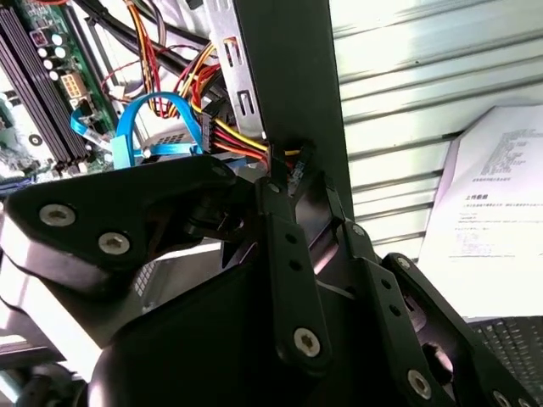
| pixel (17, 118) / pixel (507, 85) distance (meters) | 0.465 |
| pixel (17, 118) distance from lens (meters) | 0.313 |
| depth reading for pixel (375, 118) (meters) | 0.332 |
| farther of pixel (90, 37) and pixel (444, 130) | pixel (444, 130) |
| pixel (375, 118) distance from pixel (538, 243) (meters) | 0.276 |
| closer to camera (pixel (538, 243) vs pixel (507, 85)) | pixel (507, 85) |
